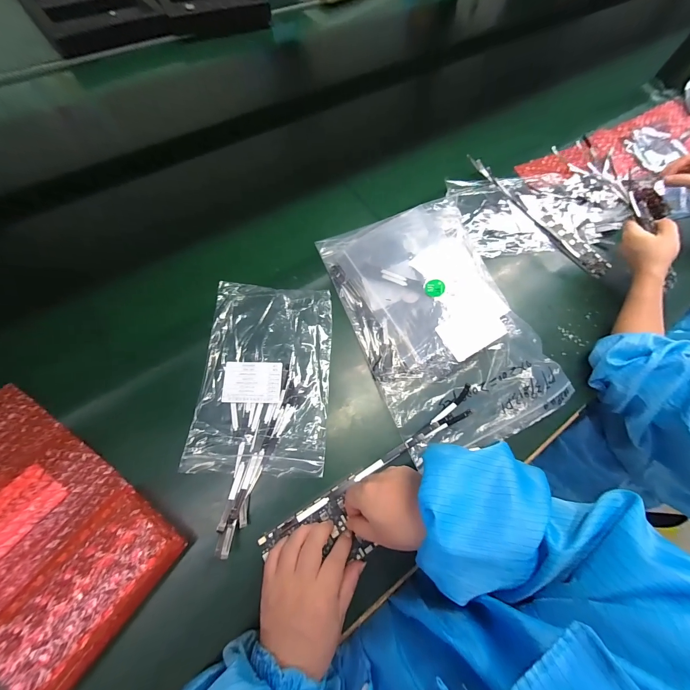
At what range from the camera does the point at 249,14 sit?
661 millimetres

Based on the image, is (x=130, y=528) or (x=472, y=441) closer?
(x=130, y=528)

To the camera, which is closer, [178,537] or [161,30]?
[178,537]

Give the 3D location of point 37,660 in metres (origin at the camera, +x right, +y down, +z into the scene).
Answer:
(-0.254, 0.261, 0.248)

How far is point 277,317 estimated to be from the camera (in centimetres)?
39.7

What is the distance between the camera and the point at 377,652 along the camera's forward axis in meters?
0.245

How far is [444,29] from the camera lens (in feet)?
3.299

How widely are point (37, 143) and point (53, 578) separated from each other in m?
1.672

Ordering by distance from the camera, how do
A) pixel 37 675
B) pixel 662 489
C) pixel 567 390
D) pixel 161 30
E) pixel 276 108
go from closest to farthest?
pixel 37 675 < pixel 567 390 < pixel 662 489 < pixel 161 30 < pixel 276 108

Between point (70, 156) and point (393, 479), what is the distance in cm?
184.1

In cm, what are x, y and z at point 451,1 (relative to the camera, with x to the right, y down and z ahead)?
(33.7, -108.6, 94.6)

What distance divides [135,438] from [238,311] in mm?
190

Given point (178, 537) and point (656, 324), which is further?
point (656, 324)

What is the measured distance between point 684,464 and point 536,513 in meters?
0.274

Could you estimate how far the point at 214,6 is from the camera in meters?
0.652

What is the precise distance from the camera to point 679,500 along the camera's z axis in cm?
44.4

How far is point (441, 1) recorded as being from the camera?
36.50 inches

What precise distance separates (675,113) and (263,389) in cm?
102.0

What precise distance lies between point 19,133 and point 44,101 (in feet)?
0.499

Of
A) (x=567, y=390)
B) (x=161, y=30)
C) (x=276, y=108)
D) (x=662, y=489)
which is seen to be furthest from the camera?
(x=276, y=108)

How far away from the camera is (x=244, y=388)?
36.8cm

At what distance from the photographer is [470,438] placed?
368mm

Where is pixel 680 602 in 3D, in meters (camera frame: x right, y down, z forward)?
(0.192, 0.147, 0.171)
